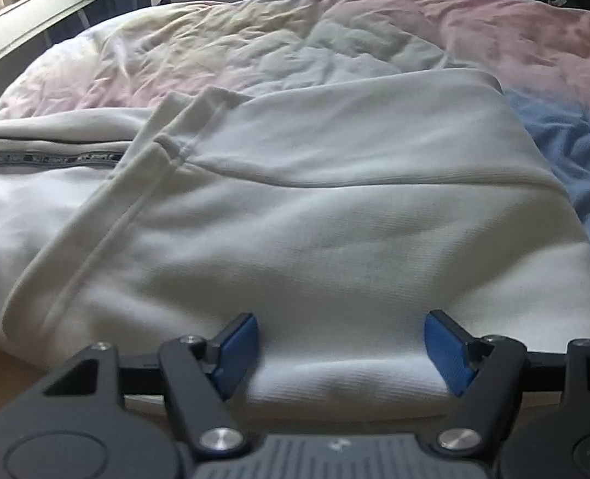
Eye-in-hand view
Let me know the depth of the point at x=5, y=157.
29.5 cm
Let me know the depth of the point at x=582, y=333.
12.8 cm
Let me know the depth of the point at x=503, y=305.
14.9 cm
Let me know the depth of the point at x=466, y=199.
17.6 cm
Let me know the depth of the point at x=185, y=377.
7.9 cm
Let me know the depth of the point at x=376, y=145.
20.9 cm
